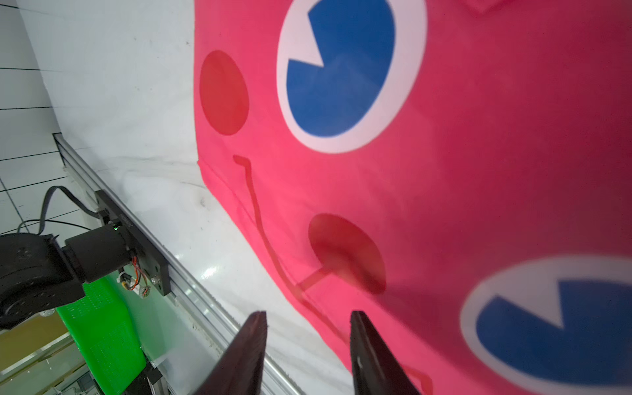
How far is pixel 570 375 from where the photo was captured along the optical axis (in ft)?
0.253

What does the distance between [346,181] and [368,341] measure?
0.057 metres

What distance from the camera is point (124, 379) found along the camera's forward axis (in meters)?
0.591

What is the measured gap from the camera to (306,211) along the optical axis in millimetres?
118

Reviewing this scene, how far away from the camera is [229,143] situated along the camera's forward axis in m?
0.137

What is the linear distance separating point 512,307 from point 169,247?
307 mm

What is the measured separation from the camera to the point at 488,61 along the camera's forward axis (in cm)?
5.9

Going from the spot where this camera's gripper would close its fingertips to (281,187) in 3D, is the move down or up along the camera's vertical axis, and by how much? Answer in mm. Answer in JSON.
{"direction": "up", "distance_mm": 56}

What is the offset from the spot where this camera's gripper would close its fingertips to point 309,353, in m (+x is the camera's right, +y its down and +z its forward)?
(-0.001, 0.058, 0.071)

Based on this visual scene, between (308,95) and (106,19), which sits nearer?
(308,95)

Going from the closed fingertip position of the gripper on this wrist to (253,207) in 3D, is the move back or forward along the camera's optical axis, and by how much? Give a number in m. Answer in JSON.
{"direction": "forward", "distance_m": 0.051}

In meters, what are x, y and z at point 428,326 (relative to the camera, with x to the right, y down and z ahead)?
(0.055, 0.055, 0.102)

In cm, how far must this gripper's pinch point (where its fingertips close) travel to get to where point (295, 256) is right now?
4.7

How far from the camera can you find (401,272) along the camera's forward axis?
10.1 cm

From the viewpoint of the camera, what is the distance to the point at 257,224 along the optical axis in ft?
0.495

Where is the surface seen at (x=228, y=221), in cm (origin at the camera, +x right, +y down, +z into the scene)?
(-6.4, 1.7, 17.4)

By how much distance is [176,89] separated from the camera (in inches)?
6.21

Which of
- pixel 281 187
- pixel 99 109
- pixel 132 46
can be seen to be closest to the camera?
pixel 281 187

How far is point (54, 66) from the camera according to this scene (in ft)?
1.019

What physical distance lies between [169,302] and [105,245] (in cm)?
11.4

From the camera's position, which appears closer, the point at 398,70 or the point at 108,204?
the point at 398,70

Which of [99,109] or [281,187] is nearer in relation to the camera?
[281,187]

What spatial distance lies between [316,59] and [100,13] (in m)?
0.233

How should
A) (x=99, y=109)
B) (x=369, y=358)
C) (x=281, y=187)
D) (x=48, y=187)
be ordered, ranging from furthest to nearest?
(x=48, y=187) > (x=99, y=109) > (x=281, y=187) > (x=369, y=358)

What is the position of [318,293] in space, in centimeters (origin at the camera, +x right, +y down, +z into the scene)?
(0.5, 5.5, 13.7)

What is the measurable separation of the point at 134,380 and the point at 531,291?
90.8 cm

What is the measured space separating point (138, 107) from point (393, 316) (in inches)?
10.10
